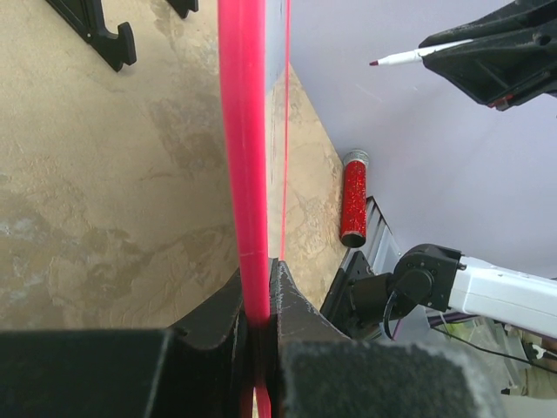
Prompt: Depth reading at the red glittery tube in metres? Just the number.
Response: 0.541

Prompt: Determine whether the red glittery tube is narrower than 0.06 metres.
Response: Yes.

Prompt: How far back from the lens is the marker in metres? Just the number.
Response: 0.267

